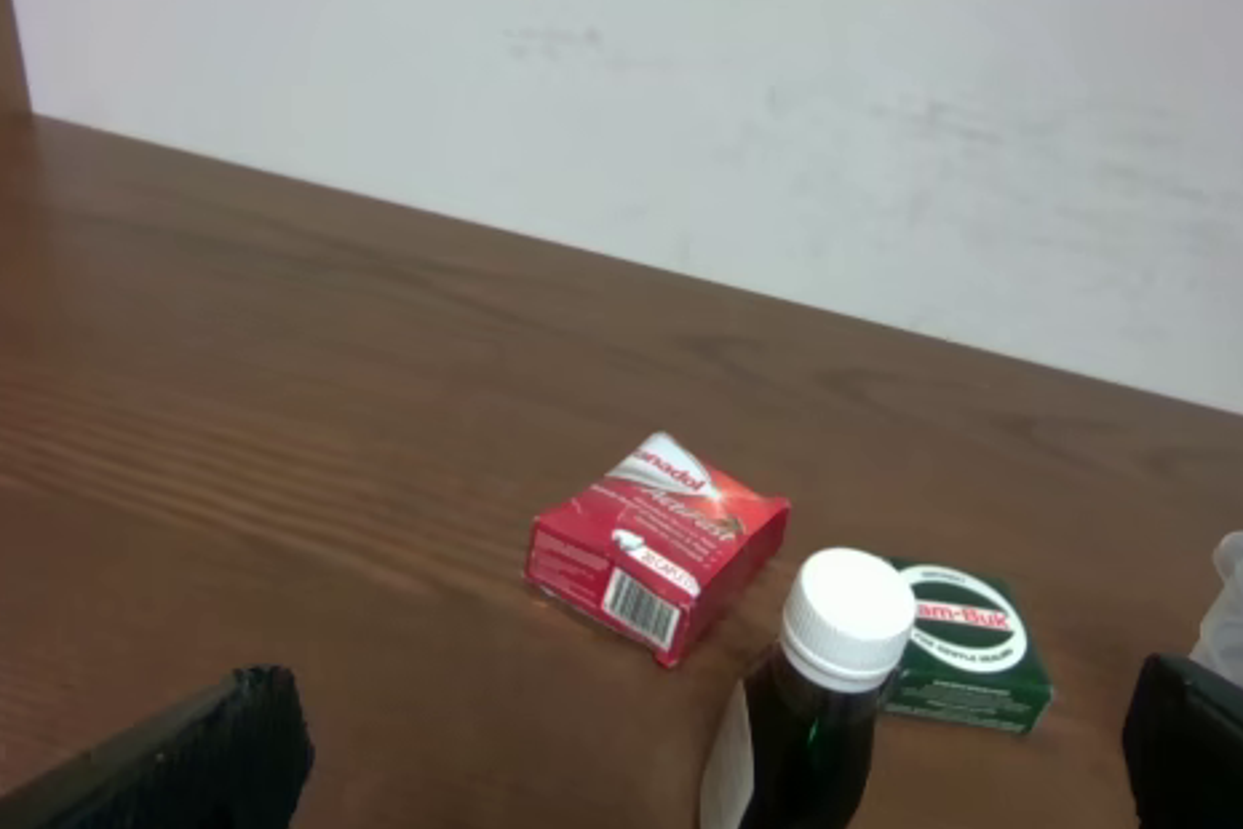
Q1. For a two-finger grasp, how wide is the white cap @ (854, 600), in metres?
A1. approximately 0.029 m

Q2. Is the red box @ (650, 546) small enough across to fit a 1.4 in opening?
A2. nope

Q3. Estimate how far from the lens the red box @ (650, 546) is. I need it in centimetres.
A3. approximately 31.8 cm

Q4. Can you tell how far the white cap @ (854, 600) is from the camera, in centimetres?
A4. approximately 20.4 cm

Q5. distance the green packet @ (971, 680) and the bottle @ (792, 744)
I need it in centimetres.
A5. approximately 12.7 cm

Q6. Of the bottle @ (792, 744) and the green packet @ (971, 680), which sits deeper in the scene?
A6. the green packet

